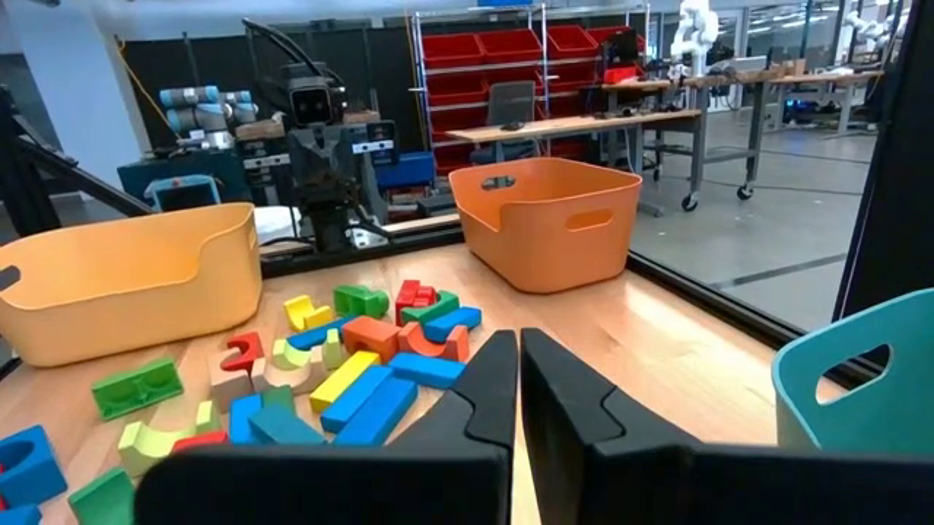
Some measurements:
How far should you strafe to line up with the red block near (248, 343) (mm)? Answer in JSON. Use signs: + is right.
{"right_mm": -226}
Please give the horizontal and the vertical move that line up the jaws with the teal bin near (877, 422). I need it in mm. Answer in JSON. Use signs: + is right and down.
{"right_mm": 204, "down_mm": 109}
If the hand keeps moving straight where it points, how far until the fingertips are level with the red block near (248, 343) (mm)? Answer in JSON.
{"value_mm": 306}
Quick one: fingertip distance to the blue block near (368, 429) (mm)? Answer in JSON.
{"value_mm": 275}
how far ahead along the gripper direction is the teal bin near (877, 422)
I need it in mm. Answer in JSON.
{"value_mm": 108}
